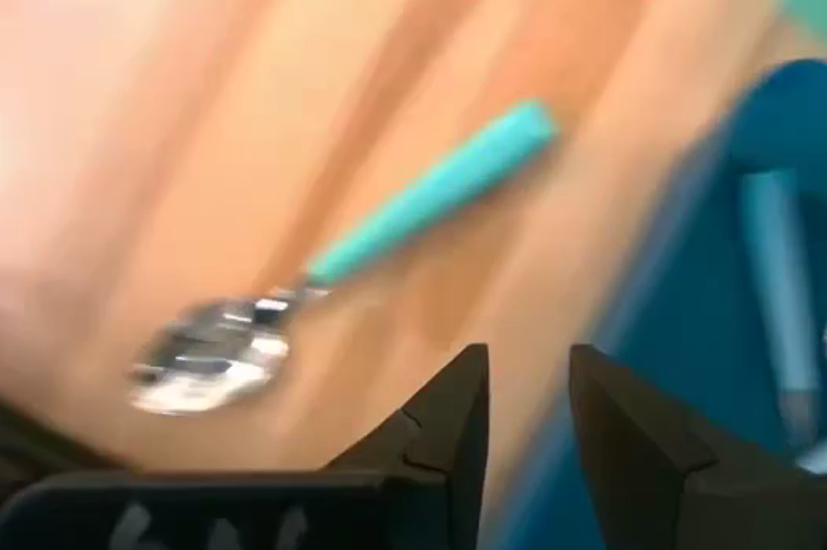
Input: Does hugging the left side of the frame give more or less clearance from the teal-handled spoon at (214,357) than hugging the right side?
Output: Less.
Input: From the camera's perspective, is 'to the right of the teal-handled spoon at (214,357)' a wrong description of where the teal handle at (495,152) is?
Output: No.
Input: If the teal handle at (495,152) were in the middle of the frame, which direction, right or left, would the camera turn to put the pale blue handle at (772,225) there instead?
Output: Right.
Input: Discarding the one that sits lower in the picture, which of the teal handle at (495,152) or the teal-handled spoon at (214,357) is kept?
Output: The teal handle.
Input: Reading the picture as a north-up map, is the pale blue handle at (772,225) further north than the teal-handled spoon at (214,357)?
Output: Yes.
